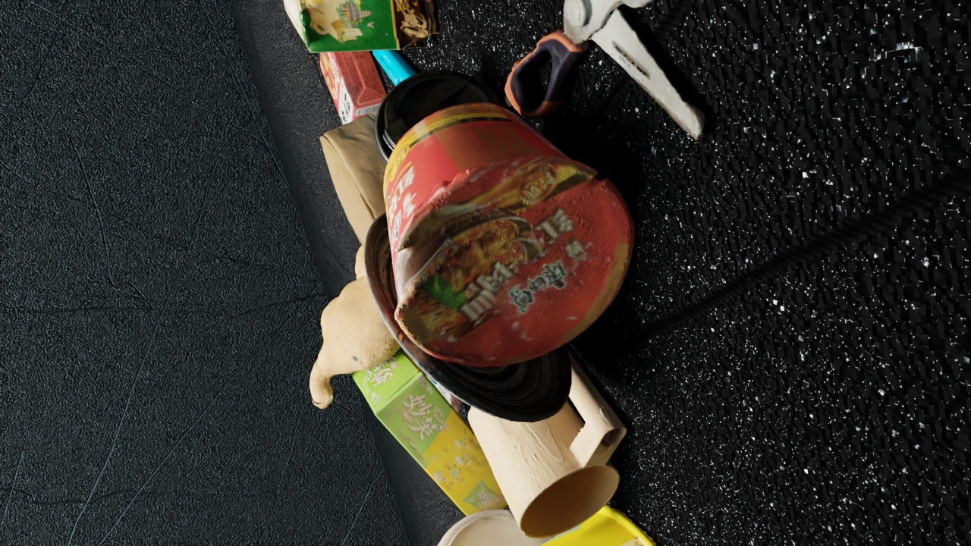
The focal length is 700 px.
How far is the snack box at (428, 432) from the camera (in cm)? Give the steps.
Edge pixels: (374, 367), (499, 508)
Real size ≈ 22.7 cm
Apparent size = √((499 - 374)² + (508 - 367)²) = 188 px
Depth = focal length · real size / apparent size = 700 · 22.7 / 188 = 84.5 cm
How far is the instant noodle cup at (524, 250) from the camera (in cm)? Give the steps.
Edge pixels: (494, 103), (494, 366)
Real size ≈ 15.6 cm
Apparent size = 366 - 103 = 263 px
Depth = focal length · real size / apparent size = 700 · 15.6 / 263 = 41.5 cm
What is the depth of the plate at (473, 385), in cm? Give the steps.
Edge pixels: (364, 249), (568, 400)
Real size ≈ 17.3 cm
Apparent size = √((568 - 364)² + (400 - 249)²) = 254 px
Depth = focal length · real size / apparent size = 700 · 17.3 / 254 = 47.7 cm
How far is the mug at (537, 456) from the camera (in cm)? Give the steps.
Edge pixels: (474, 407), (542, 538)
Real size ≈ 11.3 cm
Apparent size = √((542 - 474)² + (538 - 407)²) = 148 px
Depth = focal length · real size / apparent size = 700 · 11.3 / 148 = 53.4 cm
